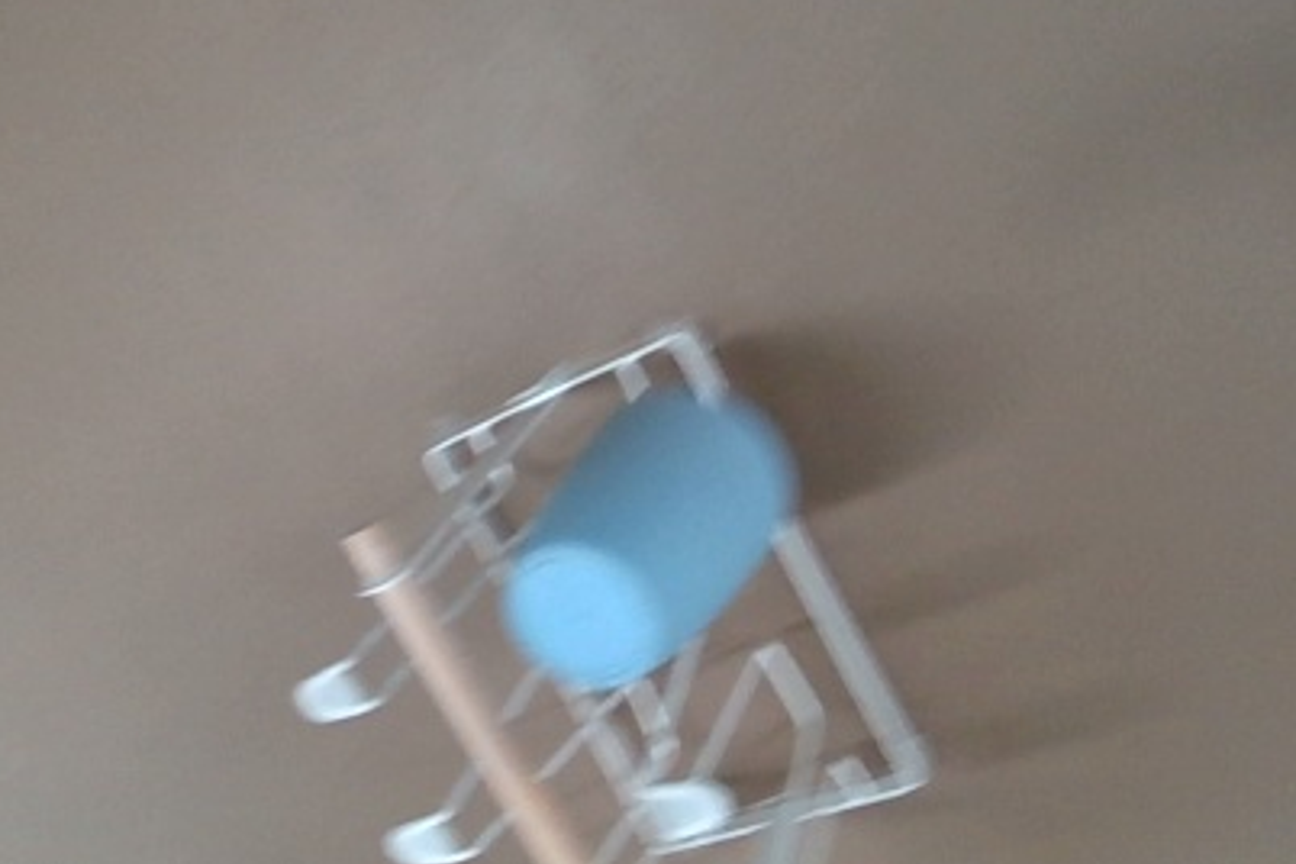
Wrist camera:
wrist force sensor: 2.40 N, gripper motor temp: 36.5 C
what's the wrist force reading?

2.40 N

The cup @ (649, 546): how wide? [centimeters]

6.7 centimetres.

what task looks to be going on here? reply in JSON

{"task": "placing a cup on a rack or taking it off", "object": "blue cup", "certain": false}

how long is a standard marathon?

About 42.2 km

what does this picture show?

A blurry view of a blue cup upside down on a white wire rack with a wooden rod, on a plain brown surface.

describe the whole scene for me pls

A blue cup sits upside down on a white wire rack, which has a light wooden rod along one side and white-tipped prongs. The rack stands on a plain brownish surface with soft shadows to its right. The image is blurry and nothing else is clearly visible.

